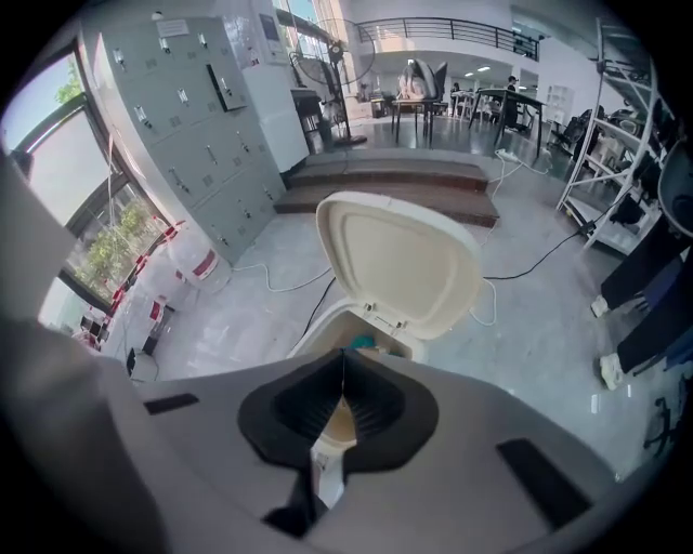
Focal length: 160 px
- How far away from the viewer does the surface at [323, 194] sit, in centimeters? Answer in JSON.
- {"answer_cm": 129.6}
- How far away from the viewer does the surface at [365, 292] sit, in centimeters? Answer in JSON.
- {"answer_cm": 30.1}
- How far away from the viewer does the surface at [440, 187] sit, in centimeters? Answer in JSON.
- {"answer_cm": 107.4}
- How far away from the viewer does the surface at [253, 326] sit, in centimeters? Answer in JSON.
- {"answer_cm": 78.6}
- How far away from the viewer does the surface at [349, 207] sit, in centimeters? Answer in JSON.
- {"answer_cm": 15.0}
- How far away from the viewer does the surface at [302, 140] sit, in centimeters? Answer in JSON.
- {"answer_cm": 143.0}
